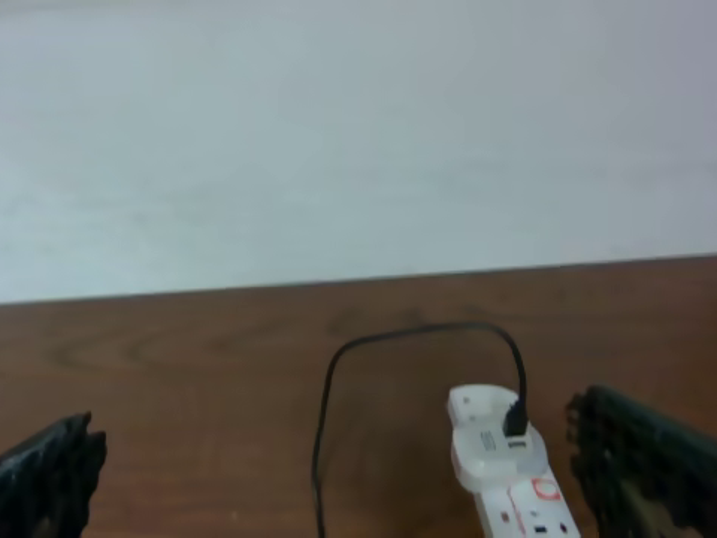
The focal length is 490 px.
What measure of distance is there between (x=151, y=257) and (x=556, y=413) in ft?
1.61

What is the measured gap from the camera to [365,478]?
1.395ft

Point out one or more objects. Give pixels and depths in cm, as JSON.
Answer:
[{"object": "socket", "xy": [511, 477], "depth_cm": 37.7}]

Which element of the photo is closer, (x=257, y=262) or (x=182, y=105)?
(x=182, y=105)

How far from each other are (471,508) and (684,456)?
1.241 ft

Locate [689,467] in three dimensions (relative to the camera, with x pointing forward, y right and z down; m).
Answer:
(0.069, 0.044, 0.027)

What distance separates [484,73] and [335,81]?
0.507ft

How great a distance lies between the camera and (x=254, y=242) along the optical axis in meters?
0.60

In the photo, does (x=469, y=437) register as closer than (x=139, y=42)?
Yes

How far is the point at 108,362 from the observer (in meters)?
0.54

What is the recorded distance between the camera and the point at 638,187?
60.9 cm

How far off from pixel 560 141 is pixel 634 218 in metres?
0.16

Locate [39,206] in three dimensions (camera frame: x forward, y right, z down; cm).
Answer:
(54.4, -38.0, -7.4)

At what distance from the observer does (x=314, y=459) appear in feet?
1.43

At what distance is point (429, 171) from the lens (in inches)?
22.31

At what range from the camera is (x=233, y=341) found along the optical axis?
1.840 ft

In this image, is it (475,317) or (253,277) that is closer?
(475,317)

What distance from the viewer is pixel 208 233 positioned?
58.6 centimetres
